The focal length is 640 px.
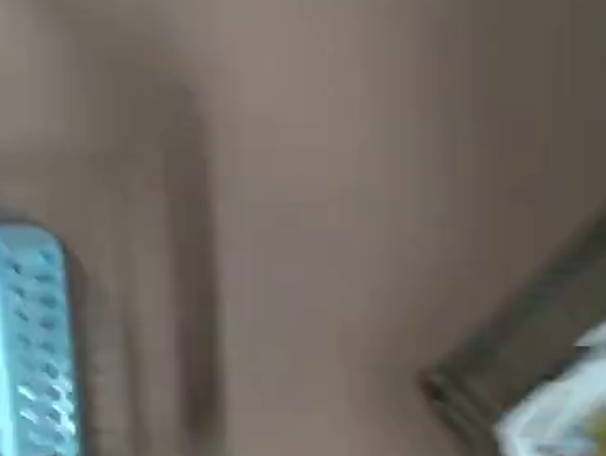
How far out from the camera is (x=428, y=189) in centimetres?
53.8

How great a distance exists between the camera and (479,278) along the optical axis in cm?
54.1

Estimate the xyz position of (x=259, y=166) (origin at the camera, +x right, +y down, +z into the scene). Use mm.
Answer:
(-38, -52, 544)

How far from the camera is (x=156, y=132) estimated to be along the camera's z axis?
0.546 meters

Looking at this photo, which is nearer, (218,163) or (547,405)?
(547,405)

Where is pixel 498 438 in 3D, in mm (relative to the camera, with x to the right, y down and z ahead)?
(159, 174, 535)

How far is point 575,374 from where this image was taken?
0.505m

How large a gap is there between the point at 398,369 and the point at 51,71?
1.313 ft

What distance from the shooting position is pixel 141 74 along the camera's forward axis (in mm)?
542

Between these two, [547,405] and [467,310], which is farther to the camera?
[467,310]

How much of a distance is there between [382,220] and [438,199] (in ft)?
0.156

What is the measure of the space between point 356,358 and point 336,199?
138 millimetres

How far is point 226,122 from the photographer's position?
54.2 cm

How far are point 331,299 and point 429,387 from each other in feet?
0.367

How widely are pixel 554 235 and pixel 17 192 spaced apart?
463 mm

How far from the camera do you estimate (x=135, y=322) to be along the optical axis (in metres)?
0.561

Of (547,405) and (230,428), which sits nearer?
(547,405)

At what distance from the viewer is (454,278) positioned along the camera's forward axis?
1.779 feet

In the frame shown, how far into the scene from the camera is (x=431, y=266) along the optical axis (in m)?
0.543

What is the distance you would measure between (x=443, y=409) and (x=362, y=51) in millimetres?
306

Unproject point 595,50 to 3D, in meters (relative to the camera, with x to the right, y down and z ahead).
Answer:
(0.222, -0.136, 0.522)
